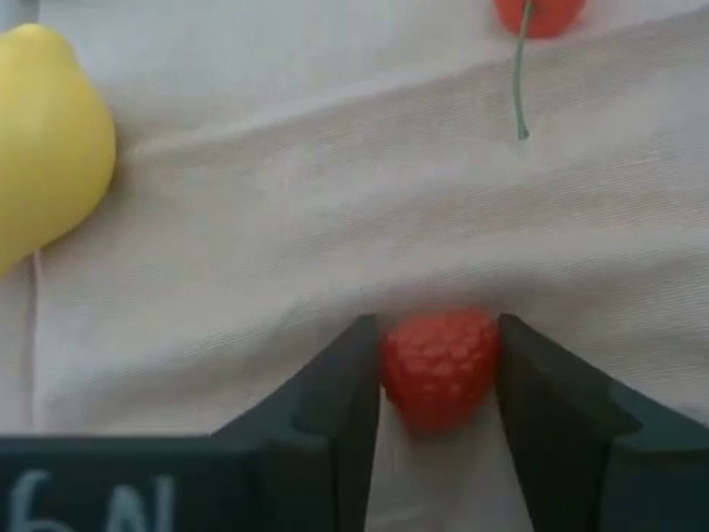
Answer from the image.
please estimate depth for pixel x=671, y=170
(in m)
~0.109 m
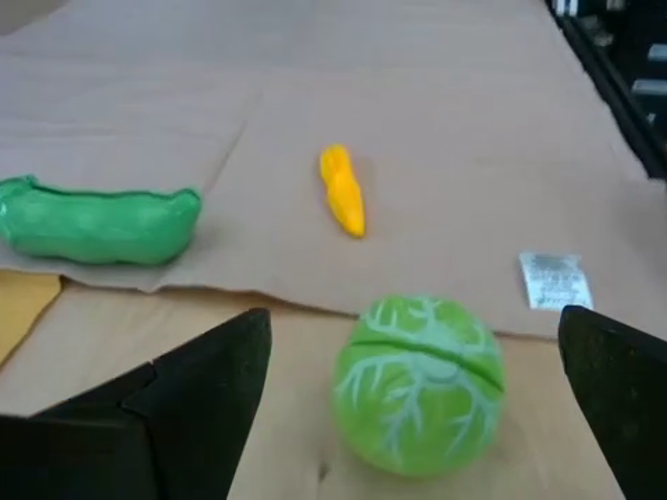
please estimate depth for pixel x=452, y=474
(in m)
~0.131 m
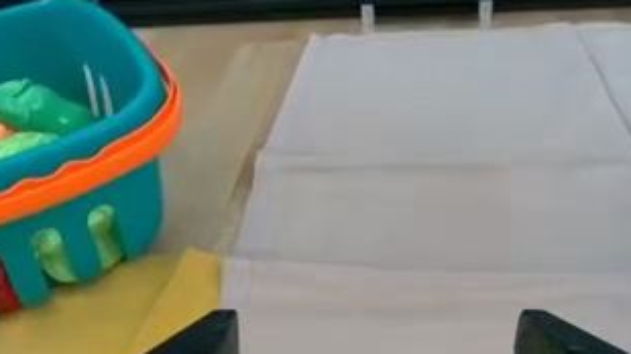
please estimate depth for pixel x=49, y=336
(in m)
~0.304 m
